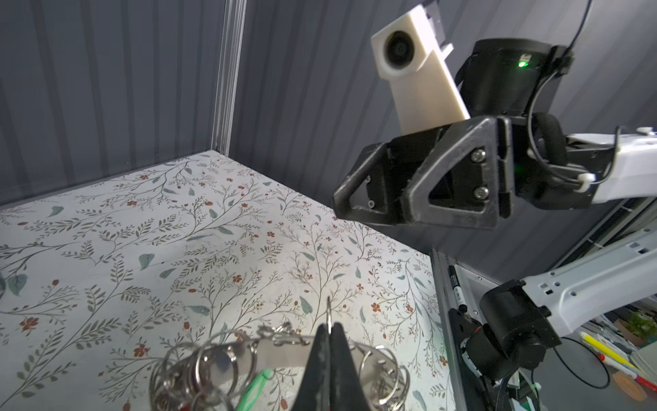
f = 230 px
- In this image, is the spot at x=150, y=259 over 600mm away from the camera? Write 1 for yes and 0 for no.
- 0
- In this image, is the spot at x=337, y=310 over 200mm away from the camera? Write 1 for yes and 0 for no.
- 1
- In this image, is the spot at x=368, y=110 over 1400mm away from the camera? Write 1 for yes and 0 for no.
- 0
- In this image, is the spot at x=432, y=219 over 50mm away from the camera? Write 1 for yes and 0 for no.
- 1
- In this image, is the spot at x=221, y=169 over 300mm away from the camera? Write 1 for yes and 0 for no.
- 1
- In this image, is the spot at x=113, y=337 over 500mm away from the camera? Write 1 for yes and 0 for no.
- 0
